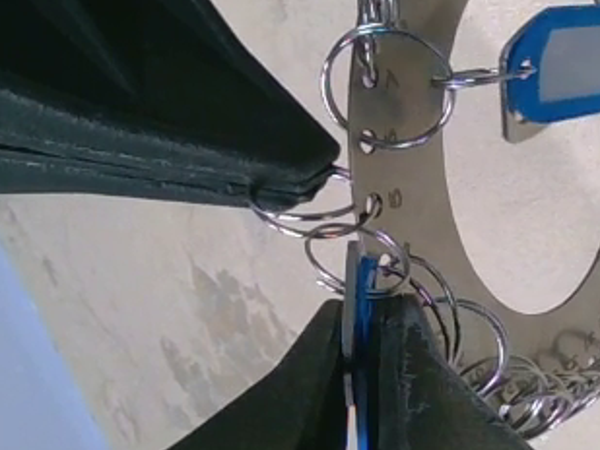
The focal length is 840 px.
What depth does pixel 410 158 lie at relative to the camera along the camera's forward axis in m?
0.15

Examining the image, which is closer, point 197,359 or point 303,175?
point 303,175

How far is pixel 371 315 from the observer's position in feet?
0.44

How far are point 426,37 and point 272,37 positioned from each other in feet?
0.74

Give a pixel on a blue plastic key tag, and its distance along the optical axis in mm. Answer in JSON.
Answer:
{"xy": [585, 64], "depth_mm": 163}

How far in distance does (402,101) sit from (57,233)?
0.51 meters

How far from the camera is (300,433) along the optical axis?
0.09 meters

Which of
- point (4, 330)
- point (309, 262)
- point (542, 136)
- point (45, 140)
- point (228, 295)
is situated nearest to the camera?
point (45, 140)

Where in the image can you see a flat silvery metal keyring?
(395,187)

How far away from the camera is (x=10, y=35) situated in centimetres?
14.7

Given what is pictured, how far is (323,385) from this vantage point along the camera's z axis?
104 millimetres

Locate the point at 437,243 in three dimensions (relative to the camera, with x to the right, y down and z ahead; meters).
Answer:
(0.027, 0.003, 0.157)

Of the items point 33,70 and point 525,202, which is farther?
point 525,202

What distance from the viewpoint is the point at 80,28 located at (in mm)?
148

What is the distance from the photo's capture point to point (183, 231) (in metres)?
0.49

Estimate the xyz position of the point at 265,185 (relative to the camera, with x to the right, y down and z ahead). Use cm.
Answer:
(-0.6, -0.7, 15.1)

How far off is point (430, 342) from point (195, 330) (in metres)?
0.41

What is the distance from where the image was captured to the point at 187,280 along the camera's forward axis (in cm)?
50.4

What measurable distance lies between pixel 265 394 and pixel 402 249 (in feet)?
0.18
